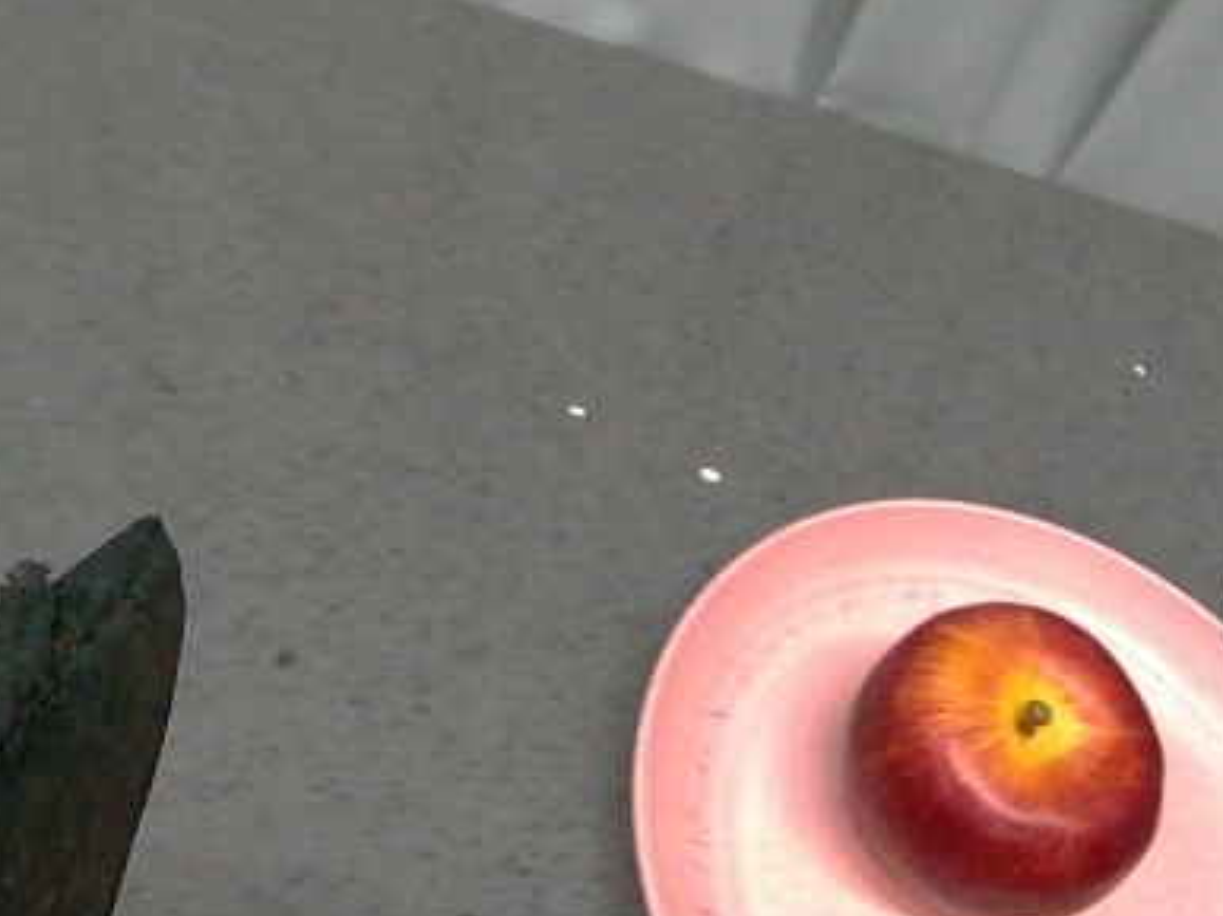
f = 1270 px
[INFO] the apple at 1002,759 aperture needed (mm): 75
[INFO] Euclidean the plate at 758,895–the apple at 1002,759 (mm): 80
